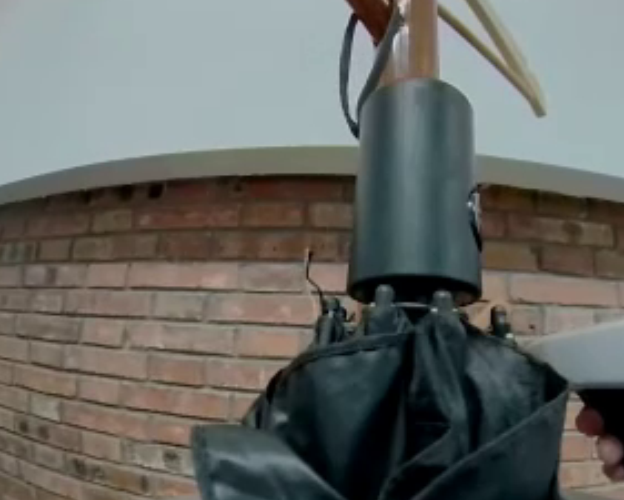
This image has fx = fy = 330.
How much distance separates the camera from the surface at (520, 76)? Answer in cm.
Depth: 28.1 cm.
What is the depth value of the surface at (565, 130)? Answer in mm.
Roughly 432 mm from the viewpoint.
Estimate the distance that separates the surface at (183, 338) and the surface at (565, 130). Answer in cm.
About 74.4 cm apart.
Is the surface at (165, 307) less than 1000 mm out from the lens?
yes
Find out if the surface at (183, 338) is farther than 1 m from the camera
no
